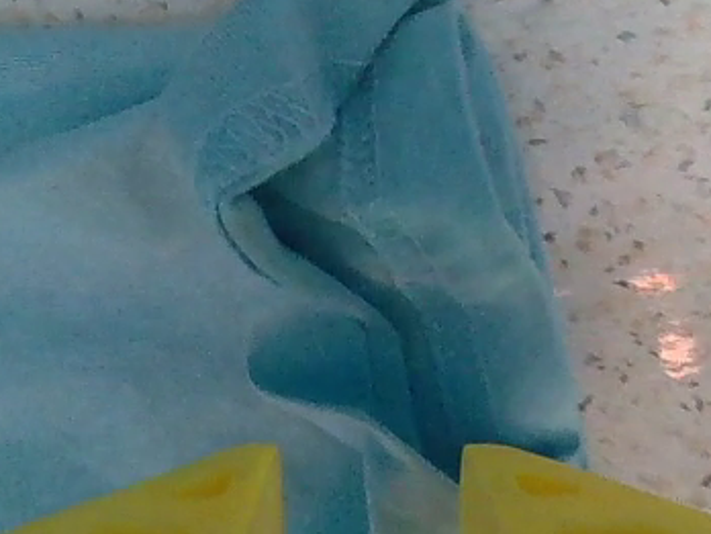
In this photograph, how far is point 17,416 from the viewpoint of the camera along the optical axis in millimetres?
142

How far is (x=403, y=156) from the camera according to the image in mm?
109

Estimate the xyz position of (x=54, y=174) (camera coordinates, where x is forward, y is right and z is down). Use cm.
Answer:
(12.0, -4.6, -1.4)

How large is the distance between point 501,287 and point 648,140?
0.037 metres

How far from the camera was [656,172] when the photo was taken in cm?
12.8

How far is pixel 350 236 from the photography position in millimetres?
119

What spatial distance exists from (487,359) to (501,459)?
0.033 meters

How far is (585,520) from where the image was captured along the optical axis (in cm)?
7.3

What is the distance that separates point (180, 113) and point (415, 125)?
0.108 feet

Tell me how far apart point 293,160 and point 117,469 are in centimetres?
6.9

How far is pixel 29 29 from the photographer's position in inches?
4.80

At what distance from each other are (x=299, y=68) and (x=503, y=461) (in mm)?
56

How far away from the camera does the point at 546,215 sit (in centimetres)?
13.2

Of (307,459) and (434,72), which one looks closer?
(434,72)

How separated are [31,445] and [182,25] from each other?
78 mm

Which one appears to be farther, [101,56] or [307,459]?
[307,459]

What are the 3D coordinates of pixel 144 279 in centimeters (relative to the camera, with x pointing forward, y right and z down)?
(13.1, -3.4, 0.2)

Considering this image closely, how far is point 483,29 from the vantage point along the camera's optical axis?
0.395ft

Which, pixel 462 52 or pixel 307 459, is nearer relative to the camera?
pixel 462 52

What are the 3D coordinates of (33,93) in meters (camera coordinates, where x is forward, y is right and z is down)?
(0.122, -0.050, -0.027)

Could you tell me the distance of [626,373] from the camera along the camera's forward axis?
14.3 centimetres
